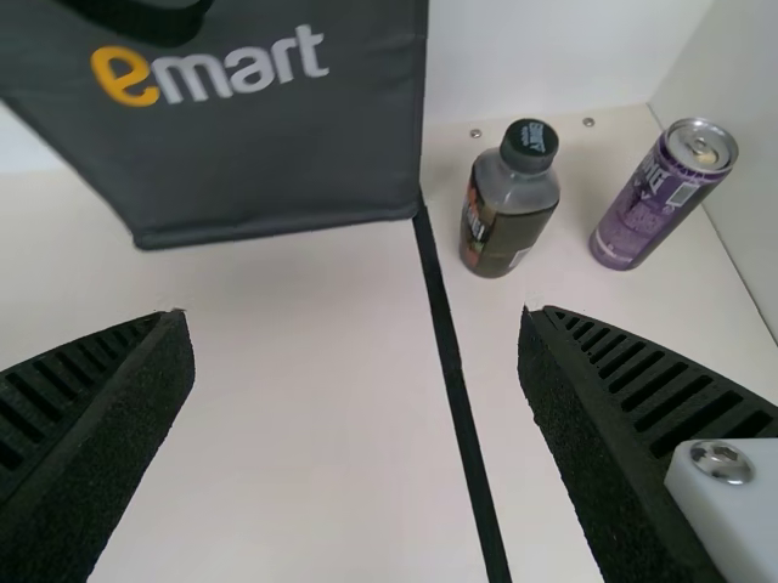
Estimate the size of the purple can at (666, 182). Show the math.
Actual size ~ 15.4 cm
Edges: (595, 257), (720, 127)
Apparent size = sqrt((720 - 595)**2 + (257 - 127)**2) = 180 px
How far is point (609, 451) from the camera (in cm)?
7.1
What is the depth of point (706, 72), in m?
0.50
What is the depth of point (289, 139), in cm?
38.7
